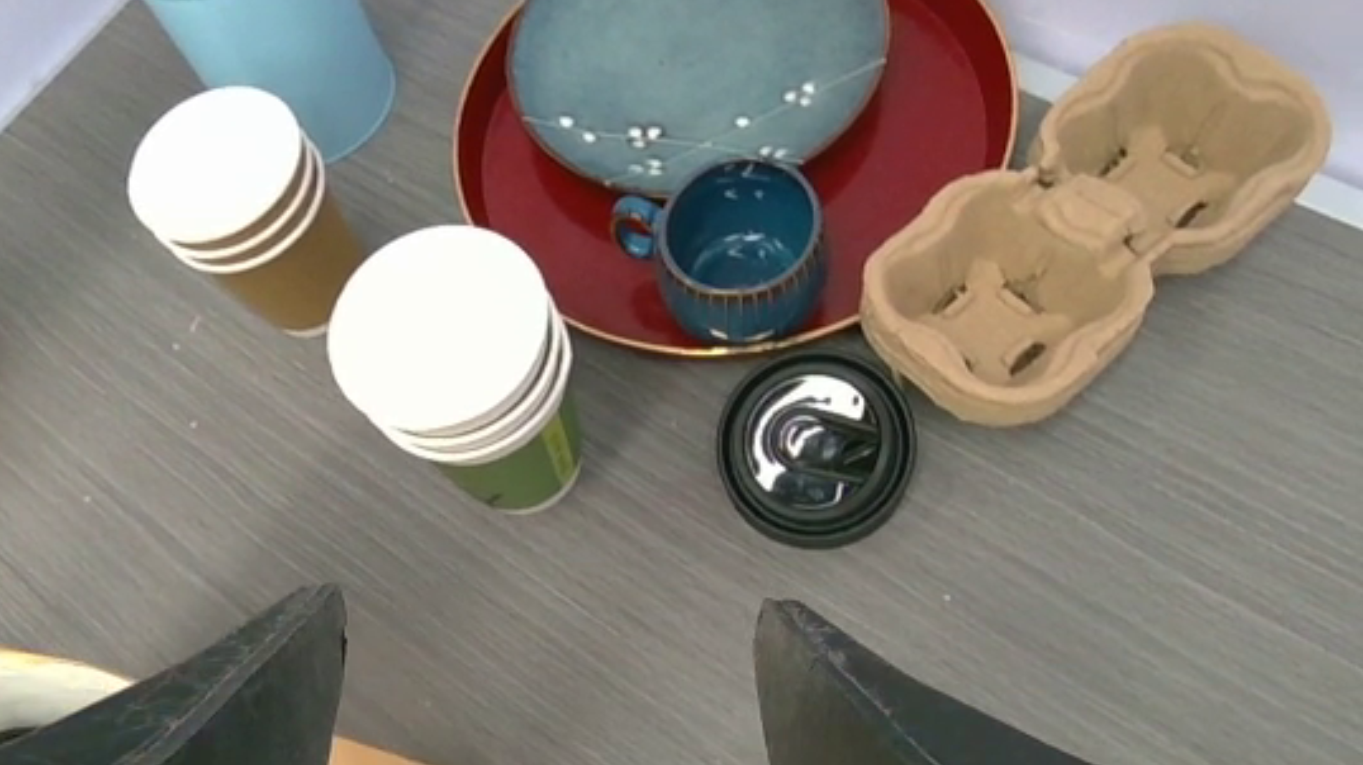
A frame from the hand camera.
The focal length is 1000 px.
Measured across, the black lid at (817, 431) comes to 8.8 cm.
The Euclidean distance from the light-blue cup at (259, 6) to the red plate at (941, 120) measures 36.4 cm.
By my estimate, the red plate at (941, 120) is 53.2 cm from the camera.
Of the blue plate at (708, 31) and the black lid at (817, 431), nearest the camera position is the black lid.
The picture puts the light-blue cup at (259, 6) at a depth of 50.5 cm.
